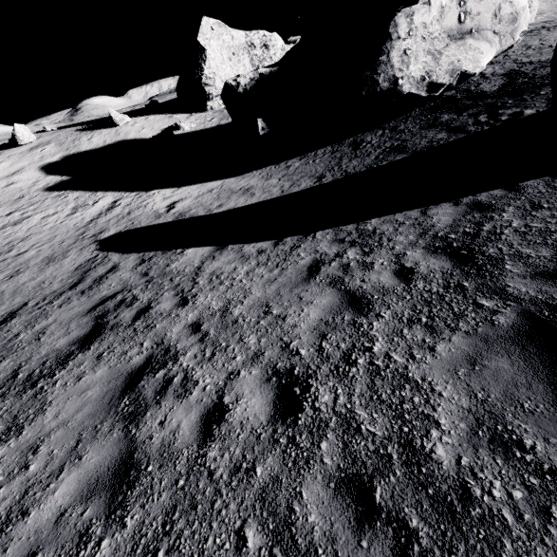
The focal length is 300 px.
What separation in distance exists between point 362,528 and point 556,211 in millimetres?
6547

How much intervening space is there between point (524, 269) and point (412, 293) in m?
1.64

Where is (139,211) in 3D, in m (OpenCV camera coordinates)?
(-7.46, -3.61, 16.22)

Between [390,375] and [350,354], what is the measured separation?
2.11 feet

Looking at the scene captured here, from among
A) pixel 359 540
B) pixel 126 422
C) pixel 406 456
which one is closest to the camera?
pixel 359 540

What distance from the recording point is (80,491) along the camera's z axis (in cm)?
349

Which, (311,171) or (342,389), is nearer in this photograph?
(342,389)

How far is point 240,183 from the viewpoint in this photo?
1676 cm

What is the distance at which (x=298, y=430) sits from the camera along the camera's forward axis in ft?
11.3

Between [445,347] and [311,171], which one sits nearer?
[445,347]

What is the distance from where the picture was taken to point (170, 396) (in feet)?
14.7

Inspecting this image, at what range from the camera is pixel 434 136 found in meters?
12.8

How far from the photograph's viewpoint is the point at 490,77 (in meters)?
17.5

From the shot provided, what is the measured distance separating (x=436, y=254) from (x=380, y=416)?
3.77 m

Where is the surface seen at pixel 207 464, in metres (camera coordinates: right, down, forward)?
(-0.81, 2.10, 3.39)

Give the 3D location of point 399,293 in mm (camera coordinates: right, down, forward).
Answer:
(2040, 262, 5187)

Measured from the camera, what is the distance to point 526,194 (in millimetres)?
6769

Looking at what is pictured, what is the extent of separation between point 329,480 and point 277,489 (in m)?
0.52

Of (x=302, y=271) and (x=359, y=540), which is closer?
(x=359, y=540)

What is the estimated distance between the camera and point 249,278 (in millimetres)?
7305

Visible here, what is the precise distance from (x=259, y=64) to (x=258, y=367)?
36.6 metres

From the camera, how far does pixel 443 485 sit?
2.59m

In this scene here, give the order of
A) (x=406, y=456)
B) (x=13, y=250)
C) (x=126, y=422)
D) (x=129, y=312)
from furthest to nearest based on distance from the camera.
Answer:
1. (x=13, y=250)
2. (x=129, y=312)
3. (x=126, y=422)
4. (x=406, y=456)
